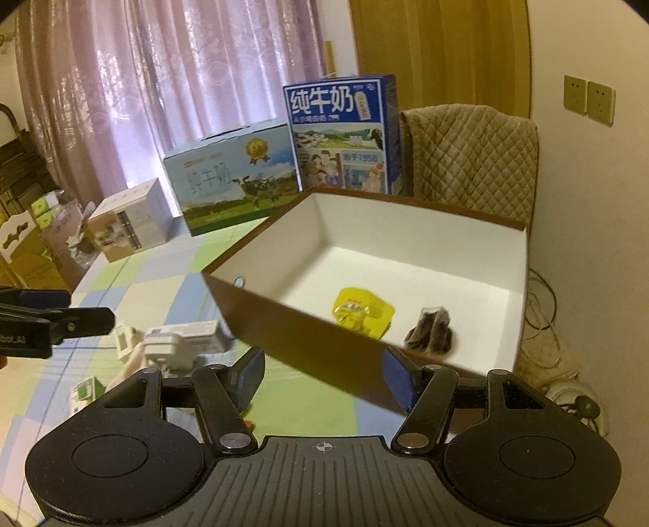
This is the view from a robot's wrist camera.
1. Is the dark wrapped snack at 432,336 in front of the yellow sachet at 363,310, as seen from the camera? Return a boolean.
True
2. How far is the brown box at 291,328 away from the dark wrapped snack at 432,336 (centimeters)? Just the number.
15.2
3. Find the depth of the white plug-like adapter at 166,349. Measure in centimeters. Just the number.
34.0
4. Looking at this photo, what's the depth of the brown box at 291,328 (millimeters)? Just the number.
293
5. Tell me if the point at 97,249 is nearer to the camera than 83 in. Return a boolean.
True
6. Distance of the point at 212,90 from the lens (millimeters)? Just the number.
1227
